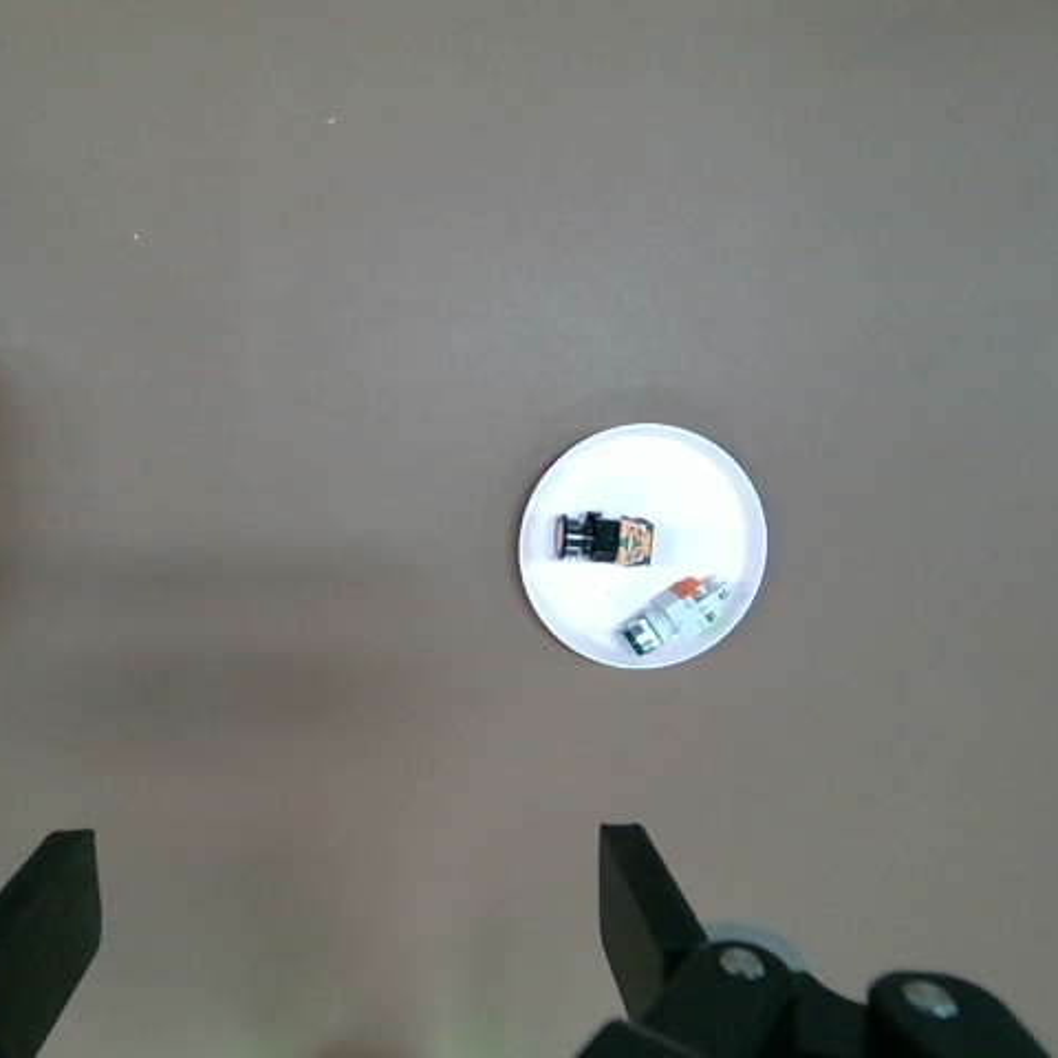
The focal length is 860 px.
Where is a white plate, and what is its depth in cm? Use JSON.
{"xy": [666, 474], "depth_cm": 64.0}
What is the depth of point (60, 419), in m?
0.647
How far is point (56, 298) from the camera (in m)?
0.637
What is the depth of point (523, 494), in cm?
64.9
